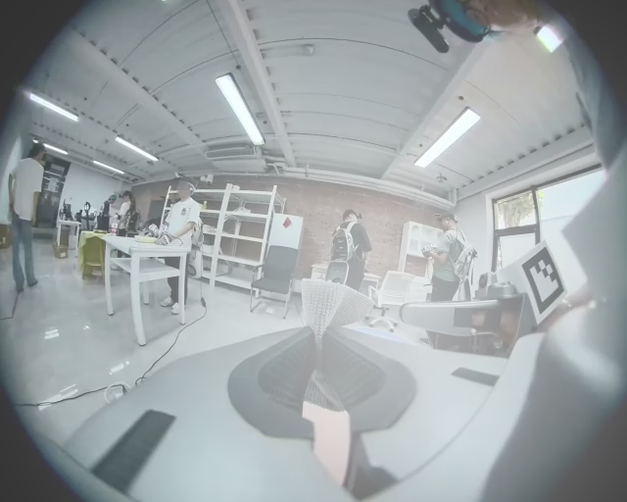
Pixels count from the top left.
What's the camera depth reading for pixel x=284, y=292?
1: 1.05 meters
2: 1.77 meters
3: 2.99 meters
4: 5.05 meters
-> 2: 1.77 meters
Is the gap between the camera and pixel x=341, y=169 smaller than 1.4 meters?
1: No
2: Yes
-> 1: No
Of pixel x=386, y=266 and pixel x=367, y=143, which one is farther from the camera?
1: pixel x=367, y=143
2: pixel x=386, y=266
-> 2: pixel x=386, y=266
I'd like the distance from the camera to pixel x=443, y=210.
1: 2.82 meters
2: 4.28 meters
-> 1: 2.82 meters
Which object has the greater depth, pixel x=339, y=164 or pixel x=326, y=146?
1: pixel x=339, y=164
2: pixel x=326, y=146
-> 1: pixel x=339, y=164
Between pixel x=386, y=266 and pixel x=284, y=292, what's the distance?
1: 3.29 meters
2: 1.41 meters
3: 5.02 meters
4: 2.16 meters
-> 4: 2.16 meters
